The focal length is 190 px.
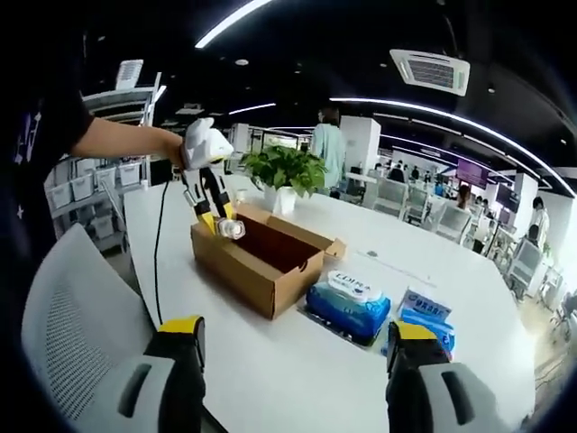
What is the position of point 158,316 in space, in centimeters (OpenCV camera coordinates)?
(-25.7, 15.3, 25.9)

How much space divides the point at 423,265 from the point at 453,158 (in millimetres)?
6599

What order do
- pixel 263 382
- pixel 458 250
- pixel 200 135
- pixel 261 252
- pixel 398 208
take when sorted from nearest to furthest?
pixel 263 382 → pixel 200 135 → pixel 261 252 → pixel 458 250 → pixel 398 208

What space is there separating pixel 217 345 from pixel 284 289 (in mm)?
147

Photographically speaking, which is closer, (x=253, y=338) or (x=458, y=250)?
(x=253, y=338)

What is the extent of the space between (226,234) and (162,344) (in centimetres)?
25.8

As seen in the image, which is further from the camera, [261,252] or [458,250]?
[458,250]

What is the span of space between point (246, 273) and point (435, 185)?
6025 millimetres

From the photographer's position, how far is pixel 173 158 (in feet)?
0.859

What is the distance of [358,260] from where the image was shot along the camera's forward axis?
0.550 meters

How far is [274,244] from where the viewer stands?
1.537 feet

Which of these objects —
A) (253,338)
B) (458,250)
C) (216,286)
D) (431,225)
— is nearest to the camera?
(253,338)

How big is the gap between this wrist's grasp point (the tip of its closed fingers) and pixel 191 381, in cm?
9.4

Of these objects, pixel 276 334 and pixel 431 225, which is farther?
pixel 431 225

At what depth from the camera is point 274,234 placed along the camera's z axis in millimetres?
463

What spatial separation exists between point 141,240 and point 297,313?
21.75 inches

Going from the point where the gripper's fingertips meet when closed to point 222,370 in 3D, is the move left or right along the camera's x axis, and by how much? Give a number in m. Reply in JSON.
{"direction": "left", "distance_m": 0.118}

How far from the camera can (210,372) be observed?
198 millimetres

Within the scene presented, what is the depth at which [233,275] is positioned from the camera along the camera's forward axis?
342 mm

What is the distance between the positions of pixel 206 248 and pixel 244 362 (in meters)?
0.260

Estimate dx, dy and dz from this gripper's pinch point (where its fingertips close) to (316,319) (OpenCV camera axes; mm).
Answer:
(26, 105, 199)

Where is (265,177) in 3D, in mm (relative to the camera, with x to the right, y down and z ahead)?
(-131, -235, 767)

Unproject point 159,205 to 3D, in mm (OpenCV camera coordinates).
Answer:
(-723, -149, 803)

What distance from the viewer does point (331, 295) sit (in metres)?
0.318

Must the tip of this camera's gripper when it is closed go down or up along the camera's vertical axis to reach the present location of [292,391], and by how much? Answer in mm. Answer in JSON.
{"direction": "down", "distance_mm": 159}

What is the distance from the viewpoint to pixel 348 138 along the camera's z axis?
532.6cm

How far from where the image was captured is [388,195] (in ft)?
7.827
